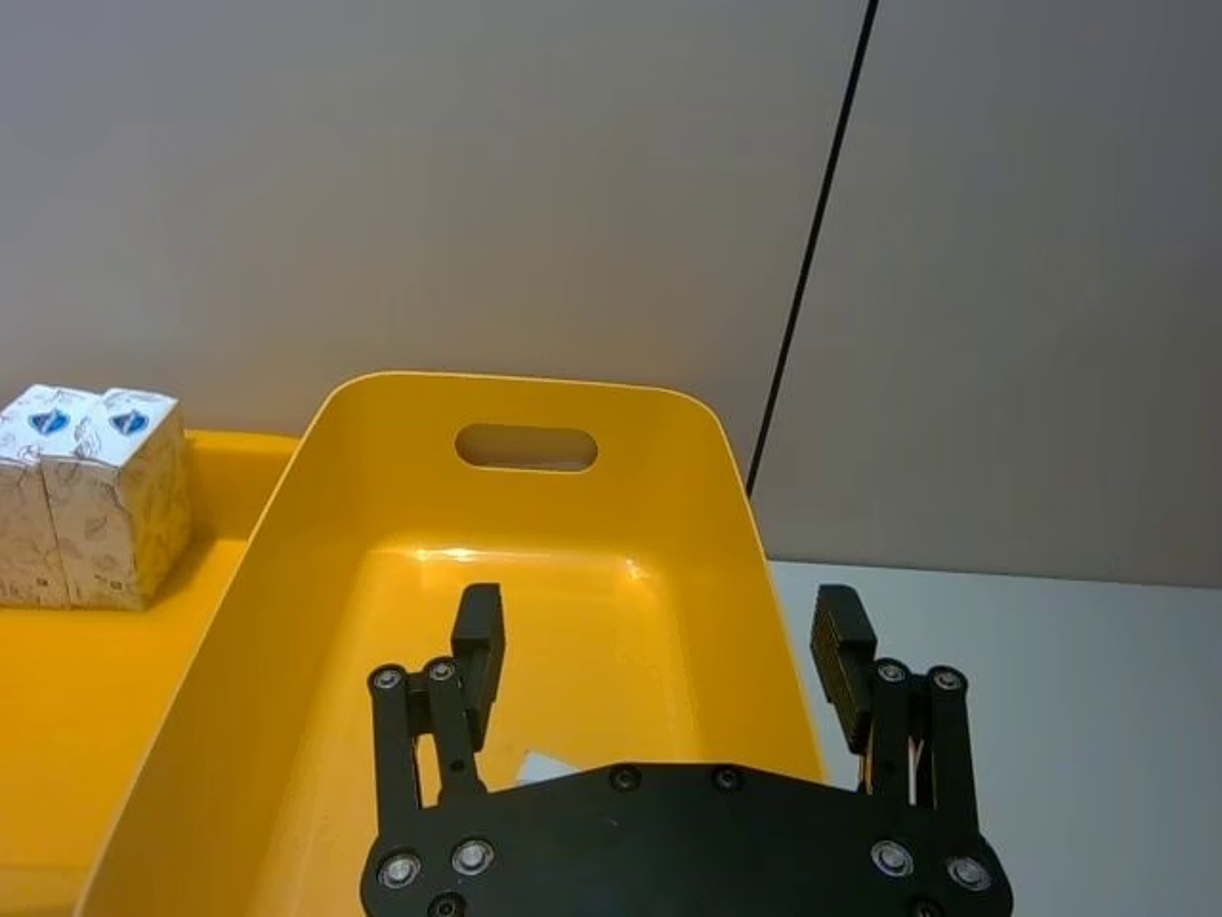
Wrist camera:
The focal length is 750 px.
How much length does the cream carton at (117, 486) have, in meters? About 0.110 m.
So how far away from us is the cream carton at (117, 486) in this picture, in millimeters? About 342 mm.
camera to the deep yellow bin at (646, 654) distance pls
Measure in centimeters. About 41.3 cm.
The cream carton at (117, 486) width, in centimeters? About 6.6 cm.
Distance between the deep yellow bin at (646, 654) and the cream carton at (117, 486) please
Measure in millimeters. About 273 mm.
